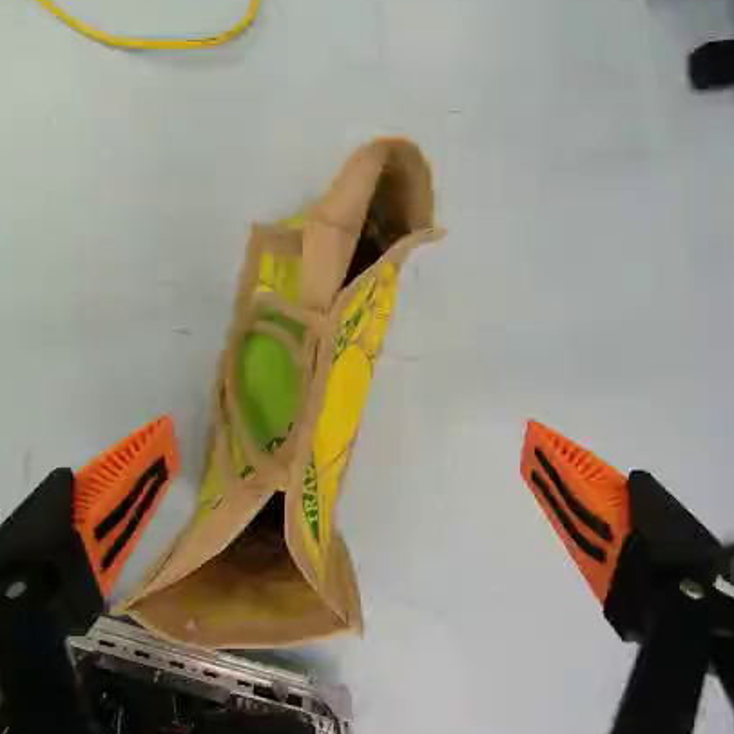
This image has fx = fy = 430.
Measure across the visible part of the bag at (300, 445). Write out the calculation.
True size ≈ 44.4 cm
Endpoints: (231, 646), (407, 141)
Apparent size = √((407 − 231)² + (646 − 141)²) = 535 px
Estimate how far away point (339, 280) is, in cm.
37.1
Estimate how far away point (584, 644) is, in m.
0.786
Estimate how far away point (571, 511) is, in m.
0.142
